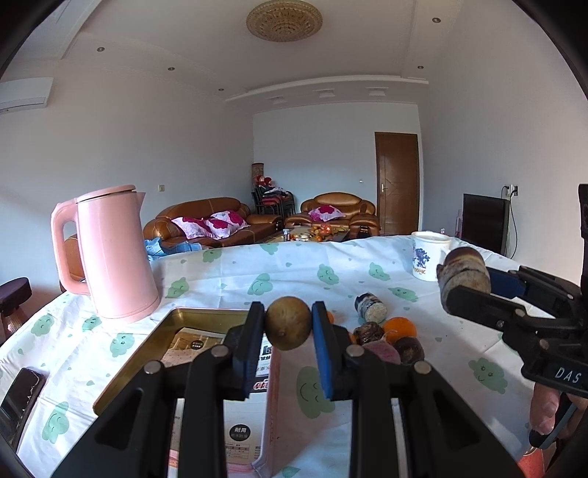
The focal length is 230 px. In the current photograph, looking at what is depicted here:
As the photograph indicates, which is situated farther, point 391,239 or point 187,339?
point 391,239

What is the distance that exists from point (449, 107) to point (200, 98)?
3765 mm

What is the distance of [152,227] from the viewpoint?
2.25m

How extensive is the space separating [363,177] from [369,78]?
1.91 m

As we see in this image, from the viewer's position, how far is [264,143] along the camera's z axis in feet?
14.55

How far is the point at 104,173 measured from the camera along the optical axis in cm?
172.5

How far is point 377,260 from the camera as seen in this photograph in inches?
19.82

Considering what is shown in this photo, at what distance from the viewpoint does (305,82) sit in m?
3.02

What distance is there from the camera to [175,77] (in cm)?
223.9

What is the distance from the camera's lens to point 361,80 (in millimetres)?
2747

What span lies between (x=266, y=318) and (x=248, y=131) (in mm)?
5015

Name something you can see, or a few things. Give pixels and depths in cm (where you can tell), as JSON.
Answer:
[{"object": "phone", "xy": [20, 397]}, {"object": "pink kettle", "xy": [114, 254], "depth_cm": 28.5}, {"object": "gold tin tray", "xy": [147, 342], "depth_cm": 20.2}, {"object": "small round brown fruit", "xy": [287, 323], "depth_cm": 10.6}]

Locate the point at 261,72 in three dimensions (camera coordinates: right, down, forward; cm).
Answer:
(-41.2, -280.4, 267.7)

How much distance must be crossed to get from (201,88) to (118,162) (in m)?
2.02

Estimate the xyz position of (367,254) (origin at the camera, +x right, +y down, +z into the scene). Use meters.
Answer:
(0.189, 0.007, 0.511)

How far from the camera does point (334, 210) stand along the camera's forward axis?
11.593ft

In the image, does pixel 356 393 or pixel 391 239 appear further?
pixel 391 239

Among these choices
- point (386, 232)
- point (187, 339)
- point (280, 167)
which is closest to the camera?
point (187, 339)
